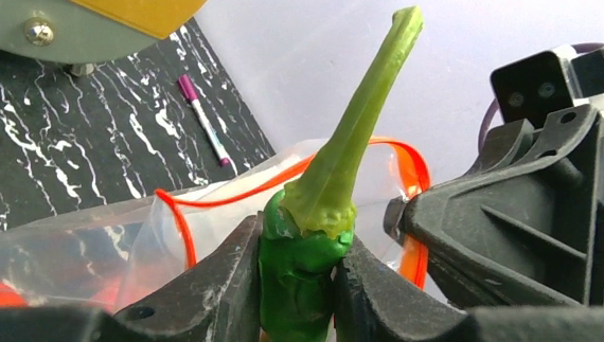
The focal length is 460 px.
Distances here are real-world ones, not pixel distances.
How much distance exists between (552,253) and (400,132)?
0.563 metres

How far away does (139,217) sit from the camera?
41.5 cm

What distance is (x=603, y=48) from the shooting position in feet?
0.775

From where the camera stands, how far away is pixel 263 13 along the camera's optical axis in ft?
2.605

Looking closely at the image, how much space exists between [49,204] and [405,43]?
0.347m

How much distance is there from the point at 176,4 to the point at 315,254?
0.367m

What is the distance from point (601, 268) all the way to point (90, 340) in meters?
0.191

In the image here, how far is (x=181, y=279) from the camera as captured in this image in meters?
0.096

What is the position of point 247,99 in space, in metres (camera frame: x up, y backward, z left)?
(0.124, -0.790, 0.093)

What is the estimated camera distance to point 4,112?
0.373 meters

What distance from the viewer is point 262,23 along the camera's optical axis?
0.796 m

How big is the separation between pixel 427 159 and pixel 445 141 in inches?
1.52

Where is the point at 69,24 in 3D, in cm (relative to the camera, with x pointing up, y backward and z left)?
(12.3, -38.3, 19.5)

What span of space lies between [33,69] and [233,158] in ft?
0.902

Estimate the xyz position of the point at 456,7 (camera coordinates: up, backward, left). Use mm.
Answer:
(242, -678, -229)

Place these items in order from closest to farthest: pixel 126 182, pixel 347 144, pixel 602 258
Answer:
pixel 347 144, pixel 602 258, pixel 126 182

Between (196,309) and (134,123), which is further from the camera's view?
(134,123)

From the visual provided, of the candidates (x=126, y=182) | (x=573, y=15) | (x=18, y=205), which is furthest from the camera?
(x=573, y=15)

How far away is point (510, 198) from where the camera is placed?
0.178 m

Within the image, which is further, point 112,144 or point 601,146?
point 112,144

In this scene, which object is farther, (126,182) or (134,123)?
(134,123)

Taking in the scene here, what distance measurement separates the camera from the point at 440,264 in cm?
16.7

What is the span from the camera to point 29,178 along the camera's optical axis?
0.359 metres
